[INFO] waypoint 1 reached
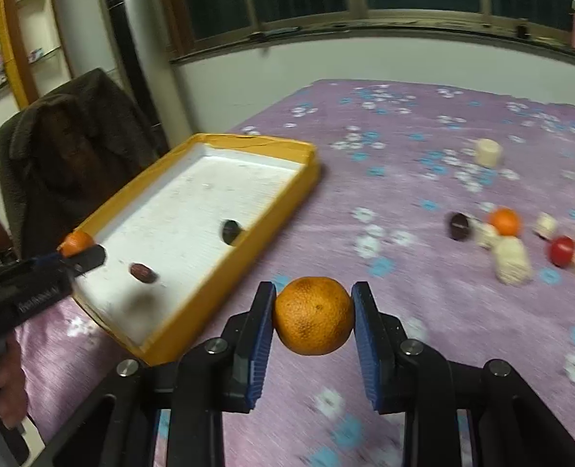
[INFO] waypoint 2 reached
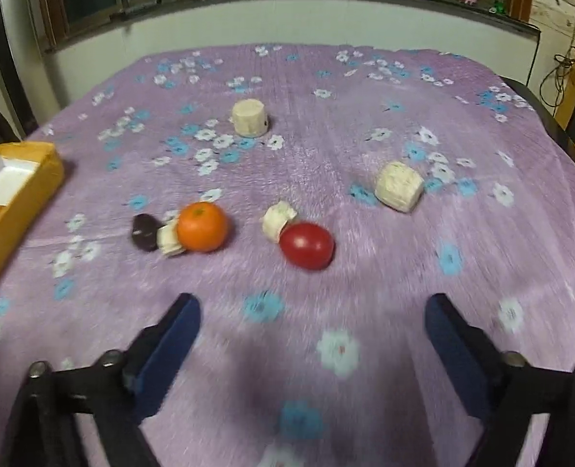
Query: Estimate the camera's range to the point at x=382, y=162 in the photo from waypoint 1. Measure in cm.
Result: Maybe 37.4 cm.
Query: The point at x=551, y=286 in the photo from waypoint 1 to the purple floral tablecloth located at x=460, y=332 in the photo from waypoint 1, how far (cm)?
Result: approx 10.5 cm
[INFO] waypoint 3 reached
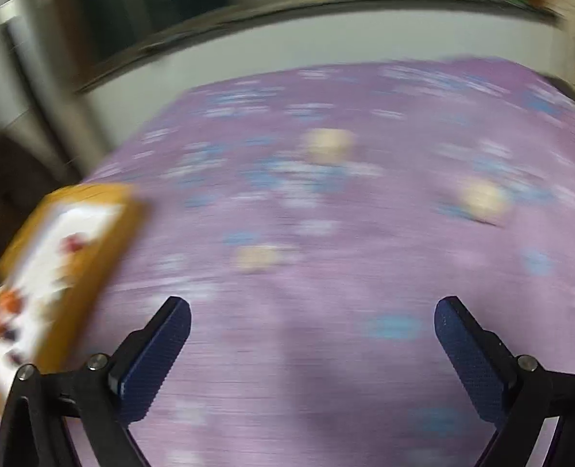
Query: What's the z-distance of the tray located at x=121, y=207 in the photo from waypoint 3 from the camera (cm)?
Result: 29.2 cm.
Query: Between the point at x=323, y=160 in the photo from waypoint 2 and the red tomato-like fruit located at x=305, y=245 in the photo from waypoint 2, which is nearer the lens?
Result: Looks like the red tomato-like fruit located at x=305, y=245 in the photo from waypoint 2.
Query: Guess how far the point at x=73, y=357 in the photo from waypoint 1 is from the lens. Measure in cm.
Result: I'd estimate 22.6 cm.
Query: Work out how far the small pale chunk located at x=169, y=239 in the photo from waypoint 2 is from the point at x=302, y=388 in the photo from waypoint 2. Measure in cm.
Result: Straight line: 12.2 cm.
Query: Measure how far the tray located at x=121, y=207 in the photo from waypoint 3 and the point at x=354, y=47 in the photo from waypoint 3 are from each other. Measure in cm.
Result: About 110.5 cm, straight-line.
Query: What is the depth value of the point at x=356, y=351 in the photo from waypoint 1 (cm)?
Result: About 19.9 cm.
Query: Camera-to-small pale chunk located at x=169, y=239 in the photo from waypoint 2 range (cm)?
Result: Its depth is about 18.5 cm.
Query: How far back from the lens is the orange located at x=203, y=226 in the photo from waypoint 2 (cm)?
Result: It's 18.2 cm away.
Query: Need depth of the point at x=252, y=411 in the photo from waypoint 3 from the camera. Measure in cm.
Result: I'd estimate 16.2 cm.
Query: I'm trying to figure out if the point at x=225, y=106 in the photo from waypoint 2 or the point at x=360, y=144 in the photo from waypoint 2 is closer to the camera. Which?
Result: The point at x=360, y=144 in the photo from waypoint 2, by the look of it.
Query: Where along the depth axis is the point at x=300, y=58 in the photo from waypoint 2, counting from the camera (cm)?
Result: Roughly 44.2 cm from the viewpoint.
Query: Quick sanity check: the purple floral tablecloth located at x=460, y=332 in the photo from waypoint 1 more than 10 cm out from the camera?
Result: yes
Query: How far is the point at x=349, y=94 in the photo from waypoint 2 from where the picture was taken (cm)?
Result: About 33.3 cm from the camera.
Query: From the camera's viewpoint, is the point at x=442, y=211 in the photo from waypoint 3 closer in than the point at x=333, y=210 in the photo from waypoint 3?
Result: yes
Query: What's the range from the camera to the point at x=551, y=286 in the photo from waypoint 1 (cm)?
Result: Somewhere near 18.1 cm.
